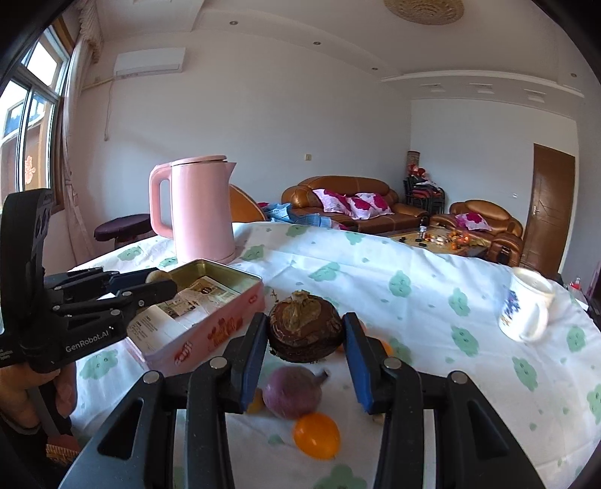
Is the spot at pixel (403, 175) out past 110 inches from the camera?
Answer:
yep
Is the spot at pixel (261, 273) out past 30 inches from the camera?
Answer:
nope
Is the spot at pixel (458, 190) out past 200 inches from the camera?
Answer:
nope
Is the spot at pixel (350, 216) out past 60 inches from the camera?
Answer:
yep
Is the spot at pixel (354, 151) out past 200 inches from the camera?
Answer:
nope
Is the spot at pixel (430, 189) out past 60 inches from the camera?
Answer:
yep
